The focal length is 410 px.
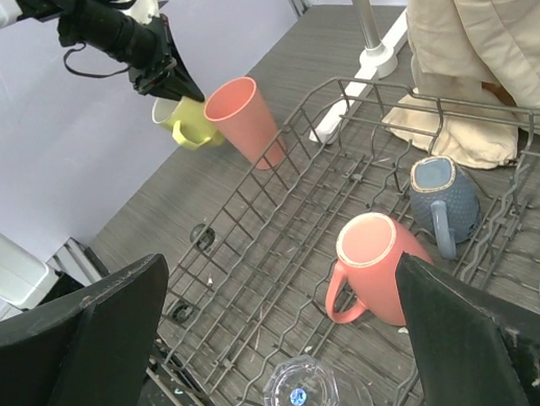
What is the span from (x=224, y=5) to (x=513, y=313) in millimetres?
902

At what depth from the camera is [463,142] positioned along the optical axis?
1.564 feet

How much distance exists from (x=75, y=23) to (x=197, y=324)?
39.6 cm

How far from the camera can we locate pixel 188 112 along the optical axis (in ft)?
2.080

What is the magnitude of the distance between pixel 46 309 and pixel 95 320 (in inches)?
0.44

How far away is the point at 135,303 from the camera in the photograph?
0.121 m

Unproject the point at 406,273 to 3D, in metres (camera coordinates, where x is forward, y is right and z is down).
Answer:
(0.134, 0.045, 0.024)

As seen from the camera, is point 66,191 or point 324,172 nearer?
point 324,172

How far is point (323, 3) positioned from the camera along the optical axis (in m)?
0.925

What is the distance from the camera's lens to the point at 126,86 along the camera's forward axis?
2.605ft

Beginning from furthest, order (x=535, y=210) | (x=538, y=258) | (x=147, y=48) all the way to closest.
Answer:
(x=147, y=48), (x=535, y=210), (x=538, y=258)

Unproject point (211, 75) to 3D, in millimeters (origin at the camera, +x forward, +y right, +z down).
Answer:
(897, -127, -274)

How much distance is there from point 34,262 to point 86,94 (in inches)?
15.20

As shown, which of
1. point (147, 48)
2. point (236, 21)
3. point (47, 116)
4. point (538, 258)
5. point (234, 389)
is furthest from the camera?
point (236, 21)

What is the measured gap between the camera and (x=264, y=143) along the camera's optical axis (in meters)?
0.618

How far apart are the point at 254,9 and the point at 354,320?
2.411 feet

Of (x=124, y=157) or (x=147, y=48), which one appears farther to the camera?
(x=124, y=157)

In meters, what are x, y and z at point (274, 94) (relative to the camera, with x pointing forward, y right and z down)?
(0.783, 0.009, -0.205)

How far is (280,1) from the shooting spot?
0.942 metres

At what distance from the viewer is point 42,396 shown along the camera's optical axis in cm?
7.8

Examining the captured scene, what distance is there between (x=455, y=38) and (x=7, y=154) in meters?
0.708

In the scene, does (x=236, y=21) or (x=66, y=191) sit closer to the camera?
(x=66, y=191)

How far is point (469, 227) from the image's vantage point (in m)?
0.413
